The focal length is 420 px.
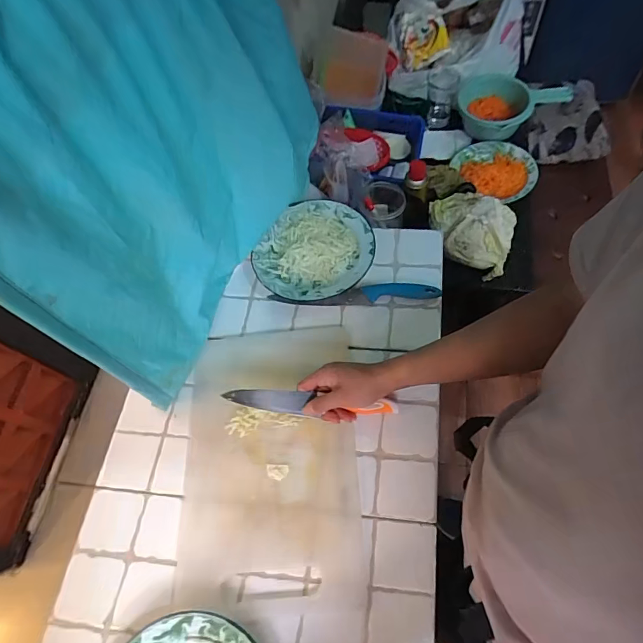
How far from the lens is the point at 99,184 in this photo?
439 millimetres

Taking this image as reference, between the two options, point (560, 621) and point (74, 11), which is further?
point (74, 11)

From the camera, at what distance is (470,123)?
103.7 centimetres

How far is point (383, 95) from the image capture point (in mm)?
1105

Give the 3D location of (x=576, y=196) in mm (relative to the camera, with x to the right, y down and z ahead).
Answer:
(890, -435, 1391)

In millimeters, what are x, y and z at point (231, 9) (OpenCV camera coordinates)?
(-116, -415, 592)

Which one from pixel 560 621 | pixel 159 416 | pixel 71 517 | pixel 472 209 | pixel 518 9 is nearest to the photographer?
pixel 560 621

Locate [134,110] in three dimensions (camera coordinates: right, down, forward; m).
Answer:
(-0.191, -0.218, 0.467)

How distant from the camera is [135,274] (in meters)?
0.50

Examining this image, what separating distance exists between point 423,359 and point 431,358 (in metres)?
0.01

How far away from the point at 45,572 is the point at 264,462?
131.5cm

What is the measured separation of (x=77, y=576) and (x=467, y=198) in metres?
0.91

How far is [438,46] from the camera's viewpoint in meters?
1.15

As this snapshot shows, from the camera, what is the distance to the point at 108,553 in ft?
1.95

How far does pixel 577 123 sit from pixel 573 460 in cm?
153.7

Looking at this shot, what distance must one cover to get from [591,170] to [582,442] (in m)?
1.49

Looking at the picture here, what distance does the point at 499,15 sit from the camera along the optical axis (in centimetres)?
106.4

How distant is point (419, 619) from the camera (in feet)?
1.62

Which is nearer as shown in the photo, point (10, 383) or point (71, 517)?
point (10, 383)

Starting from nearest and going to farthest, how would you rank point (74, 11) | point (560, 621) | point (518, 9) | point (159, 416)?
point (560, 621) → point (74, 11) → point (159, 416) → point (518, 9)

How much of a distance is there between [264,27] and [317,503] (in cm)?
69.4

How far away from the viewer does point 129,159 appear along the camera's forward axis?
18.16 inches
